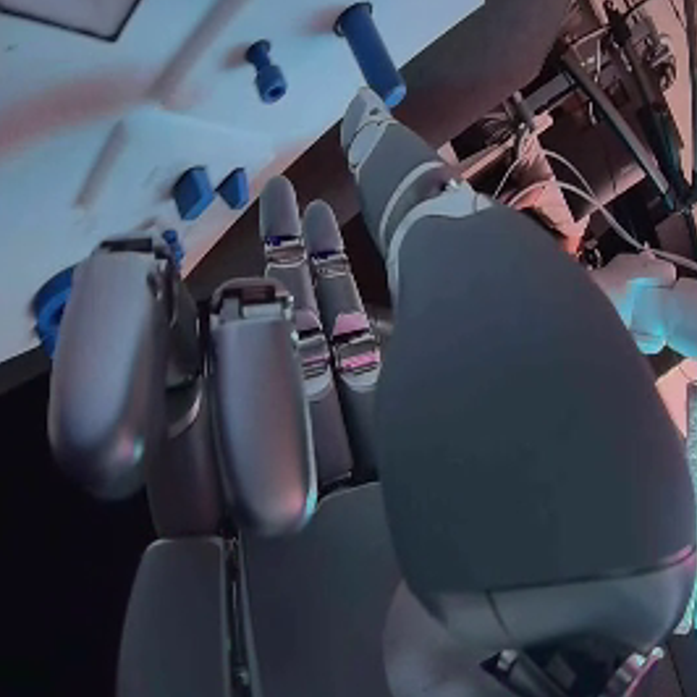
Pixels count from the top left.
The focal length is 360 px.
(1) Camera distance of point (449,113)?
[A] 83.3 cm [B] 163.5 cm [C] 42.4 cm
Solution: [C] 42.4 cm
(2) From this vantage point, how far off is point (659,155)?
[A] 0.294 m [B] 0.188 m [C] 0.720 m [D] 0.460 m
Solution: [D] 0.460 m
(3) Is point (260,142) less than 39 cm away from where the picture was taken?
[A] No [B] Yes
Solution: [B] Yes
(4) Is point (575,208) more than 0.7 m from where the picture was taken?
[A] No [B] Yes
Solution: [B] Yes
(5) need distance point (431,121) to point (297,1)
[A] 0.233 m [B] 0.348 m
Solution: [B] 0.348 m
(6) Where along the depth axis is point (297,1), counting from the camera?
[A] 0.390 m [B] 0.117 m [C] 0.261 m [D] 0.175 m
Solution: [B] 0.117 m
